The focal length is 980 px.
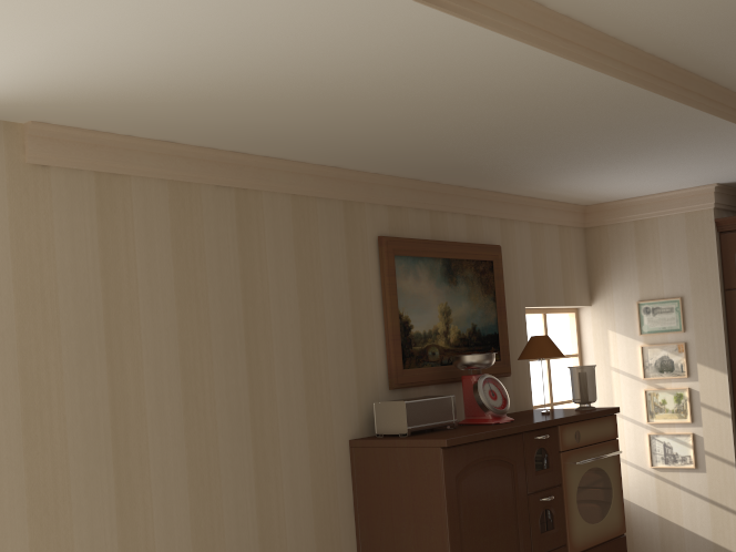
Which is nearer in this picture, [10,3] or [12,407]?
[10,3]

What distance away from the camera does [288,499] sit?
12.5 ft

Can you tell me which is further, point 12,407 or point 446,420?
point 446,420

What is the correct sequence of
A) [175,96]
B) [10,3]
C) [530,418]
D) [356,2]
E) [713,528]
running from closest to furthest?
[10,3] → [356,2] → [175,96] → [530,418] → [713,528]

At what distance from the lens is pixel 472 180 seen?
186 inches

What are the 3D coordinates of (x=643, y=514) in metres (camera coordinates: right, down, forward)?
(1.60, 1.39, 5.66)

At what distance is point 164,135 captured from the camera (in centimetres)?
341

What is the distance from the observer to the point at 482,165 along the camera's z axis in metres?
4.39

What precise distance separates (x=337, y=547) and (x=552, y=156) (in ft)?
6.24

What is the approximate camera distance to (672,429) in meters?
5.56

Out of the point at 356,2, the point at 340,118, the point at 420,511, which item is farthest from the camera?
the point at 420,511

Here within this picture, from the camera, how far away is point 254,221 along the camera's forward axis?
12.6 feet

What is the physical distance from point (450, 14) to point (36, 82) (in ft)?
3.77

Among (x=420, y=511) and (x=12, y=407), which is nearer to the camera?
(x=12, y=407)

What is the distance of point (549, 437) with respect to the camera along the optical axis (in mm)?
4427

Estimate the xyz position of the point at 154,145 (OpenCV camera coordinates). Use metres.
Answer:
(-0.75, -0.45, 3.47)

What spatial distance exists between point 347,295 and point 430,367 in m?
0.62

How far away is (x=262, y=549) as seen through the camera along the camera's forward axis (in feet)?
12.0

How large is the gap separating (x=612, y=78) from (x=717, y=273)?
266cm

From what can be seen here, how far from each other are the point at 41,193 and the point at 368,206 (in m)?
1.63

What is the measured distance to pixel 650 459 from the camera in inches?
222

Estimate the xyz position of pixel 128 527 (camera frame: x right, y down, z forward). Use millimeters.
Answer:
(-799, 835, 3232)

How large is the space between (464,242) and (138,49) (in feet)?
8.82
